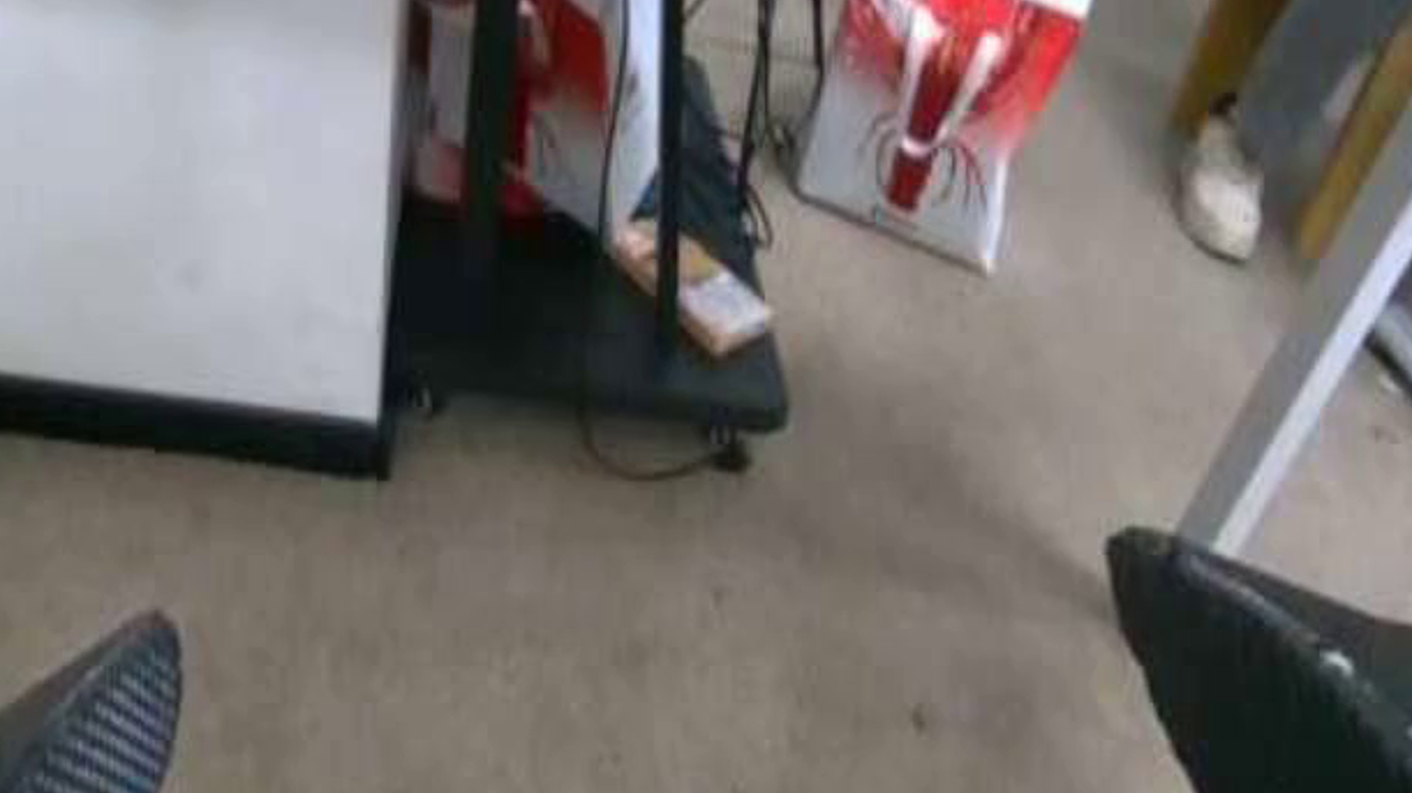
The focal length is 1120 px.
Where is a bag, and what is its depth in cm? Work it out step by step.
Pixel: (955, 28)
Edge pixels: (833, 46), (1033, 119)
Size in pixels = √((1033 - 833)² + (119 - 46)²) = 213 px
Actual size ≈ 26.5 cm
Depth = focal length · actual size / size in pixels = 1120 · 26.5 / 213 = 139.3 cm
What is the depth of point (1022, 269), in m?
1.589
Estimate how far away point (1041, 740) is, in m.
1.029
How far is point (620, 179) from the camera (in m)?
1.149
